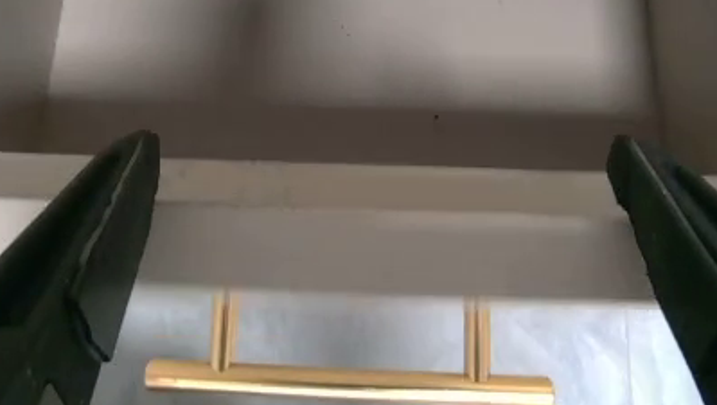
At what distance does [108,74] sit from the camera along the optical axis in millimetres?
300

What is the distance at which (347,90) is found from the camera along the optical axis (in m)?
0.310

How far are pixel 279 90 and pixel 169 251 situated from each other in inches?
7.37

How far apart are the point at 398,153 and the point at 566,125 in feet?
0.295

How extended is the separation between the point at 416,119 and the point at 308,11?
0.084 metres

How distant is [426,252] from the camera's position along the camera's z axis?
0.137 metres

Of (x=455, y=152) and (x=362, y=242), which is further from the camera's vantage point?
(x=455, y=152)

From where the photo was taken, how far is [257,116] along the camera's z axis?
30.5 centimetres

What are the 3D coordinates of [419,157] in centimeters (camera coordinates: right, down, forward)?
(3.1, -2.3, 30.4)

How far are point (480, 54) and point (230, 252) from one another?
8.66 inches

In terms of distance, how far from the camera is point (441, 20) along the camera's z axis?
31.5 cm

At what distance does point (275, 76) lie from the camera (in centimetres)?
31.1

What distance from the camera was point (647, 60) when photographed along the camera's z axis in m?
0.313

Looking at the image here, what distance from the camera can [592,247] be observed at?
0.437ft

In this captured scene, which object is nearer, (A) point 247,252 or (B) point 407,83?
(A) point 247,252

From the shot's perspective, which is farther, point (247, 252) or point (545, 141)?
point (545, 141)

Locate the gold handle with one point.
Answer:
(347, 378)

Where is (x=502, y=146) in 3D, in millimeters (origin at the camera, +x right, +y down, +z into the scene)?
(74, -29, 305)
